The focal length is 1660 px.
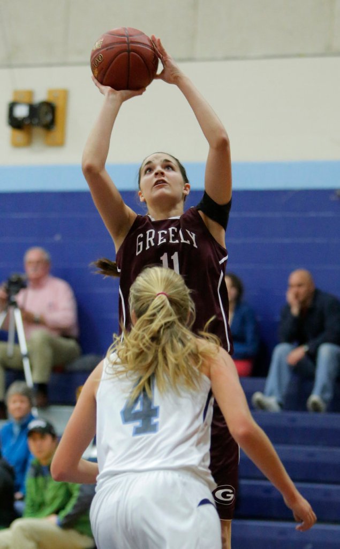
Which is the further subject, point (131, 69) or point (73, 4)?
point (73, 4)

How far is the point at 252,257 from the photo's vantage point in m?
17.2

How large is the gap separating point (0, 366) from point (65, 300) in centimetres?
148

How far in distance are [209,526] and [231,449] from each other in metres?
1.68

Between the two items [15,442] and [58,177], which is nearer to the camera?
[15,442]

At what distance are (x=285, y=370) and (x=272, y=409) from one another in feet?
1.70

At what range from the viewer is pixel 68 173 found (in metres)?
18.2

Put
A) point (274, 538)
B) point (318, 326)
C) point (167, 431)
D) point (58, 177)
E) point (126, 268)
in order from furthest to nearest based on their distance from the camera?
point (58, 177) > point (318, 326) > point (274, 538) > point (126, 268) > point (167, 431)

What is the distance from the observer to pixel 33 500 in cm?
1172

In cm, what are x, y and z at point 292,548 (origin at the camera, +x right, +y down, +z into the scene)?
(86, 193, 1170)

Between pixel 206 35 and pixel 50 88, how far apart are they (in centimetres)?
195

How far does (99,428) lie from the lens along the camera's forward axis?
17.7 ft

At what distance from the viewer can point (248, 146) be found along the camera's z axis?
17125mm

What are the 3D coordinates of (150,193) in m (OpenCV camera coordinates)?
(-0.09, -0.36, 7.32)

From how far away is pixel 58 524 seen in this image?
1116 cm

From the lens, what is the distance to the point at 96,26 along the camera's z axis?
18.2 metres

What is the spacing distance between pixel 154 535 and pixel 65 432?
2.40 ft

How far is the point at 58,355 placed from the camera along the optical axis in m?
16.6

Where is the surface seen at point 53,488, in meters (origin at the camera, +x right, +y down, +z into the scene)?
(-0.81, 1.49, 11.57)

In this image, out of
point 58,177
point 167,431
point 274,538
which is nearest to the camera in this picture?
point 167,431

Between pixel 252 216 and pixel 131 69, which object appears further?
pixel 252 216

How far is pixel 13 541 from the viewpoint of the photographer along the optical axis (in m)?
10.9

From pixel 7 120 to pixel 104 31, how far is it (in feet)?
4.86
